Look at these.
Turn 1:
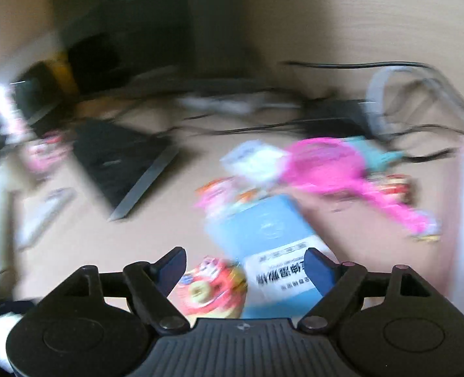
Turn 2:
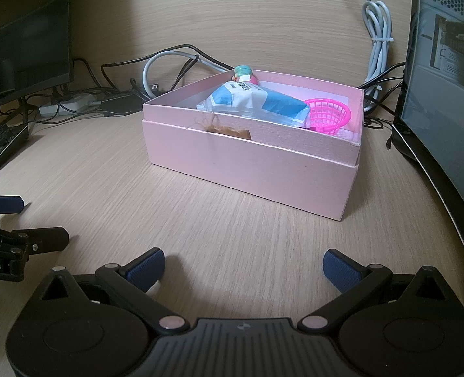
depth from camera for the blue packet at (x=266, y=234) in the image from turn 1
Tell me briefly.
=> Roughly 18.8 cm from the viewpoint.
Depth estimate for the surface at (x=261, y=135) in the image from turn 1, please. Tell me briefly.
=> Estimated at 33.8 cm.
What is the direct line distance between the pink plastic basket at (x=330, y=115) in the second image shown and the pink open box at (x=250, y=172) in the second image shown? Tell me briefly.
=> That's roughly 15.2 cm.
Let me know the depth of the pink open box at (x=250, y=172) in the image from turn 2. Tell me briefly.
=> Around 19.2 cm.
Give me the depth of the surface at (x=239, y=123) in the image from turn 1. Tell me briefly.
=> About 37.4 cm from the camera.
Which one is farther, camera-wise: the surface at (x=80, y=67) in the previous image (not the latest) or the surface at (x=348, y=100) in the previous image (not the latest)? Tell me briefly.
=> I'd go with the surface at (x=80, y=67) in the previous image (not the latest).
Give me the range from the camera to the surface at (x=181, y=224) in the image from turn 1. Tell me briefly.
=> Maybe 26.2 cm.
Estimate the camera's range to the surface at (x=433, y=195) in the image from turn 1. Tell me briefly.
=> It's 18.6 cm away.
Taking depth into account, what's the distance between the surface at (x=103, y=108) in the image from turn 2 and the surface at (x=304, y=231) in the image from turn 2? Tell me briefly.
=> approx 39.3 cm
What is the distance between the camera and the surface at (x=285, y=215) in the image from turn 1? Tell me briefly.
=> I'd estimate 19.5 cm.
